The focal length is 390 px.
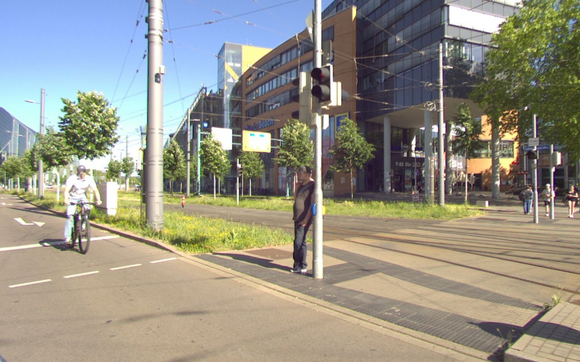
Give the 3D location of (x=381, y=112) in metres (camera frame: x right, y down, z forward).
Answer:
(11.25, -8.14, 47.04)

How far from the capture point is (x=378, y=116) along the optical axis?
155 ft

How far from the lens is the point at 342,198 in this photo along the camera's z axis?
155 ft

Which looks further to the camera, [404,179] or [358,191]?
[404,179]

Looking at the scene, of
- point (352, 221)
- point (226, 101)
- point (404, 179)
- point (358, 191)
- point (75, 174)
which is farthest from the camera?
point (226, 101)

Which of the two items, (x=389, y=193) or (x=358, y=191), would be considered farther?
(x=358, y=191)

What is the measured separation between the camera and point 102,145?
19944 mm

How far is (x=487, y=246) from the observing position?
34.1 ft

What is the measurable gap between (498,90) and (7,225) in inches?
1347

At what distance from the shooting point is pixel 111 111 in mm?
20160

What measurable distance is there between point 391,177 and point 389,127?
681 centimetres

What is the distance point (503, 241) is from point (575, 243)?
76.3 inches

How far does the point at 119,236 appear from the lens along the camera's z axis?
11.1 meters

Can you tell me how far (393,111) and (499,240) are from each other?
34980 mm

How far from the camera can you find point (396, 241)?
459 inches

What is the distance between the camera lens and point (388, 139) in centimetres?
4692

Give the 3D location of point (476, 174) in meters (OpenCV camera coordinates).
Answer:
(34.16, -1.19, 69.83)

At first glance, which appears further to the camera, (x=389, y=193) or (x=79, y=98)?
(x=389, y=193)

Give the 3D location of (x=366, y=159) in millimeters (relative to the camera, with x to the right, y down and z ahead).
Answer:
(7762, -2059, 38979)

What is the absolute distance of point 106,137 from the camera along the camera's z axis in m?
20.0

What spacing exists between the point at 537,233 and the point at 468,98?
2105 cm

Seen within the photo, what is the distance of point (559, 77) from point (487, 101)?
5.88 meters

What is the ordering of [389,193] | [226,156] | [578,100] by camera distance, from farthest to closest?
[389,193] > [226,156] > [578,100]
